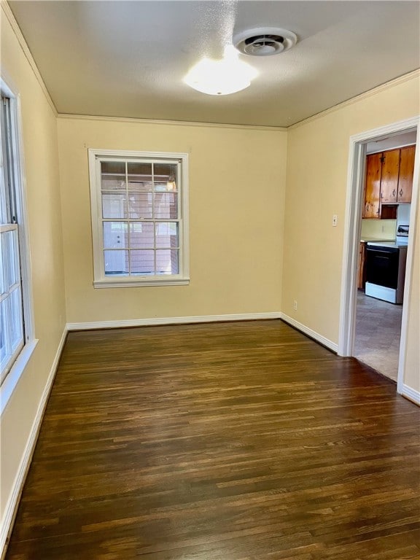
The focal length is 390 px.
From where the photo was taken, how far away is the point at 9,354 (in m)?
2.07

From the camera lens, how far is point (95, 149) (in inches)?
176

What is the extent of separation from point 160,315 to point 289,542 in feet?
11.4

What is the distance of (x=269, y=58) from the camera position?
8.92 feet

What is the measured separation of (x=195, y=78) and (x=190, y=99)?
0.66 m

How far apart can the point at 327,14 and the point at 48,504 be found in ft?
9.60

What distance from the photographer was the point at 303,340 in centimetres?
443

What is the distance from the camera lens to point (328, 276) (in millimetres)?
4160

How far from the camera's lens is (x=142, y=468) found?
218 centimetres

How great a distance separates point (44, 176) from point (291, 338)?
10.1 feet

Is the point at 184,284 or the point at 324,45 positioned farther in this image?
the point at 184,284

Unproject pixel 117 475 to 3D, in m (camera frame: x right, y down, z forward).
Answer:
(-0.51, 1.07, 2.12)

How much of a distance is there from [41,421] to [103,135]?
3.20 m

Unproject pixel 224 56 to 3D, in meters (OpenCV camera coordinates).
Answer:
(0.10, -1.57, 2.71)

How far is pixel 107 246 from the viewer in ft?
15.5

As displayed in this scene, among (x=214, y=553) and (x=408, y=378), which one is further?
(x=408, y=378)

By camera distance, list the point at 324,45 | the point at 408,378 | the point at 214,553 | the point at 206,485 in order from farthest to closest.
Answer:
the point at 408,378 → the point at 324,45 → the point at 206,485 → the point at 214,553

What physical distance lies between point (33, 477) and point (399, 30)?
10.8 ft

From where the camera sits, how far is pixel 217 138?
4.79m

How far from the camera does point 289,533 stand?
1.75 metres

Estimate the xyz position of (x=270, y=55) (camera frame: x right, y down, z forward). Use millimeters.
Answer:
(414, -1528, 2625)

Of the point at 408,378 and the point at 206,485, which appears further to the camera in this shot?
the point at 408,378

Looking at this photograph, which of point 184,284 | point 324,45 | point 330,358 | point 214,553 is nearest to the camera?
point 214,553
